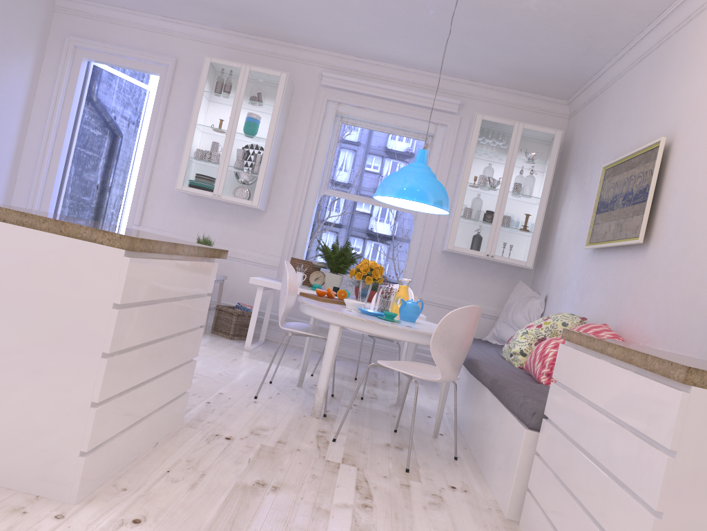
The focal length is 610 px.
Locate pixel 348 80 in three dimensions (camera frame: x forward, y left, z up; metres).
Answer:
(6.03, 0.05, 1.82)

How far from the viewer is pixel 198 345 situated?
9.46 feet

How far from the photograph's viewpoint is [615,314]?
382 cm

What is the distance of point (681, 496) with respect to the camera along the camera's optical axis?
4.97 ft

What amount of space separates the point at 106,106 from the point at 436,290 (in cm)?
415

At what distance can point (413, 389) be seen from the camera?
5142mm

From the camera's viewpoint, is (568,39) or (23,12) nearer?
(568,39)

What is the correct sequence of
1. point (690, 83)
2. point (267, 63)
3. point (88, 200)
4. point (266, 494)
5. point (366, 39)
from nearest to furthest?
1. point (266, 494)
2. point (690, 83)
3. point (366, 39)
4. point (267, 63)
5. point (88, 200)

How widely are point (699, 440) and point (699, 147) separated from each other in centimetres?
222

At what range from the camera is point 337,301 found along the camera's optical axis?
13.5ft

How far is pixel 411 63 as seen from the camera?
5.93 meters

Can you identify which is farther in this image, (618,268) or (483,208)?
(483,208)

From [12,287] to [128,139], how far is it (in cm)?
567

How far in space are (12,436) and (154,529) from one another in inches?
20.8

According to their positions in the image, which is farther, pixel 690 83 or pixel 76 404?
pixel 690 83

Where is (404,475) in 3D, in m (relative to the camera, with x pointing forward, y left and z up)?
(2.86, -0.24, -0.98)

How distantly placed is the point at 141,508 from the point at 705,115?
324 cm

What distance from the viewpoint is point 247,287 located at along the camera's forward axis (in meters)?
6.17

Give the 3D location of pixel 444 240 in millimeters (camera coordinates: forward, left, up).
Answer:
(5926, -885, 237)

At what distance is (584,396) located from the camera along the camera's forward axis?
2.15 m

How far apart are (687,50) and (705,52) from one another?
272 mm

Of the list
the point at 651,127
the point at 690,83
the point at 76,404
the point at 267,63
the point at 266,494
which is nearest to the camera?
the point at 76,404

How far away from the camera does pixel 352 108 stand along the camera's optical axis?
618cm
